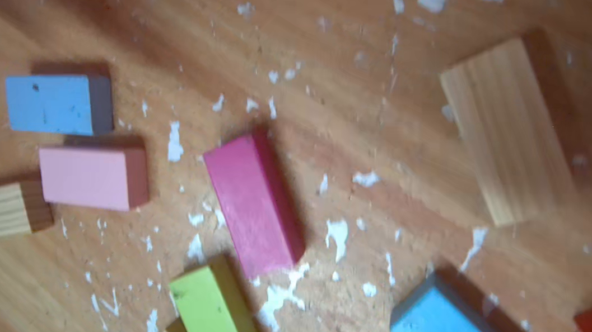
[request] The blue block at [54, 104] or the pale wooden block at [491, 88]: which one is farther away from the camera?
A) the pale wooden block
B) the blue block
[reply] B
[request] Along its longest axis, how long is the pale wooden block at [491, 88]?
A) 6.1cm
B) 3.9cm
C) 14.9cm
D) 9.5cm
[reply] A
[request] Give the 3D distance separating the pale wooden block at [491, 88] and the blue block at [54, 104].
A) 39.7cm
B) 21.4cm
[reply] B
